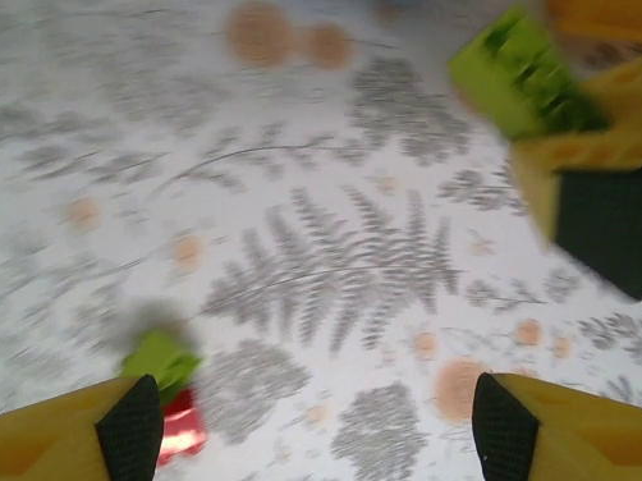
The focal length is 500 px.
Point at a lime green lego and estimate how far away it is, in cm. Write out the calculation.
Position in the image: (509, 73)
Edge pixels: (490, 117), (564, 64)
Apparent size = √((564 − 490)² + (117 − 64)²) = 91 px
True size ≈ 3.4 cm
Depth = focal length × true size ÷ apparent size = 500 × 3.4 ÷ 91 = 18.7 cm
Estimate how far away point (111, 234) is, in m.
0.27
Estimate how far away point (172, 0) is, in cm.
27.9
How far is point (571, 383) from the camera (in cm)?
33.1
